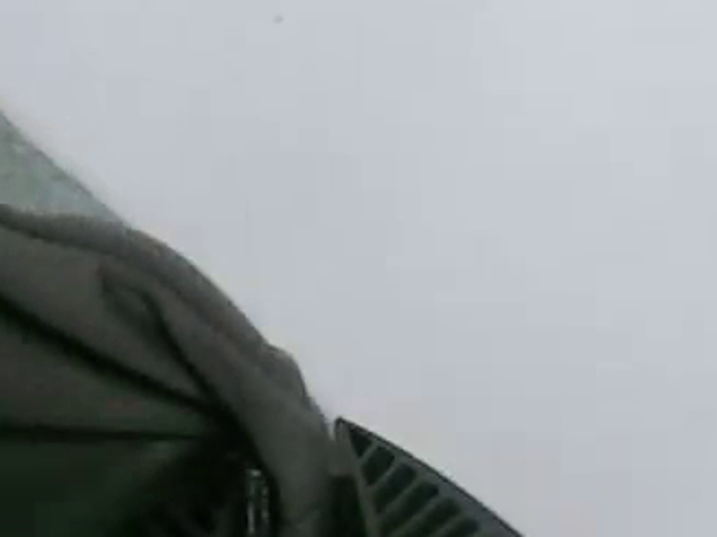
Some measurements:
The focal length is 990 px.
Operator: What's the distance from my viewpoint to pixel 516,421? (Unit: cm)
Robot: The distance between the lens and pixel 516,421 is 52.7 cm.
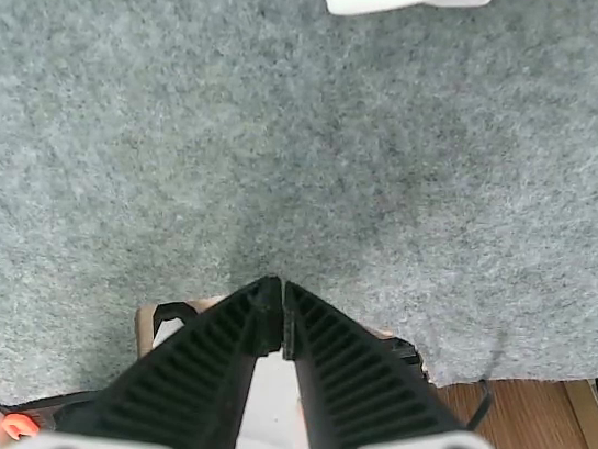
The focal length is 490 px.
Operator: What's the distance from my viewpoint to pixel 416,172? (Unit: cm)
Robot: The distance between the lens and pixel 416,172 is 17.8 cm.
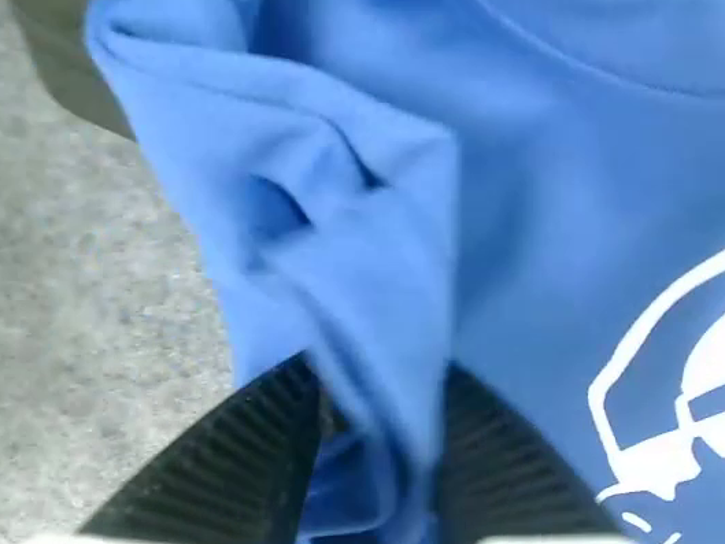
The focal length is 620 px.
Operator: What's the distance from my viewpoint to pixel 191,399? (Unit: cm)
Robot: The distance between the lens and pixel 191,399 is 16.9 cm.
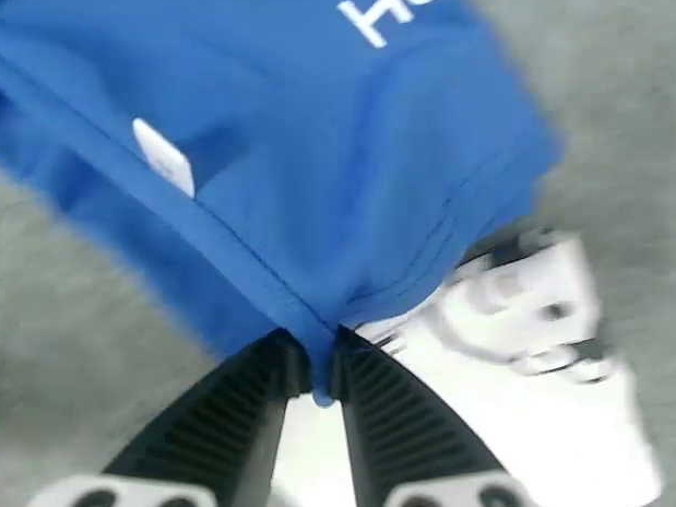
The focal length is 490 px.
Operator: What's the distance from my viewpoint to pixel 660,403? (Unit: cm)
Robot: The distance between the lens and pixel 660,403 is 25.8 cm.
